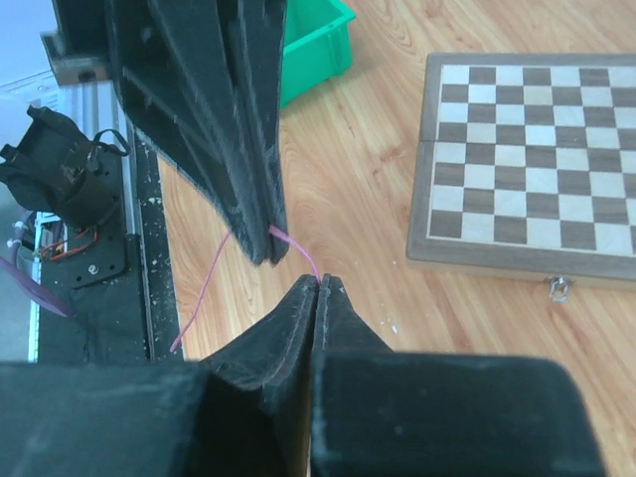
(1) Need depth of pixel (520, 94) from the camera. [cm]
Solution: The depth is 47.8 cm.
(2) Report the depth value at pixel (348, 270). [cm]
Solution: I'd estimate 44.7 cm.
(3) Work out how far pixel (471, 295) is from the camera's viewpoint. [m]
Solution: Somewhere near 0.412 m.
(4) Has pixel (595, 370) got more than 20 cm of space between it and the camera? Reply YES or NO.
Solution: YES.
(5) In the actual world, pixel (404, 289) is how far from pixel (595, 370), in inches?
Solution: approx 7.1 in
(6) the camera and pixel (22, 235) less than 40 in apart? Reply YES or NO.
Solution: YES.
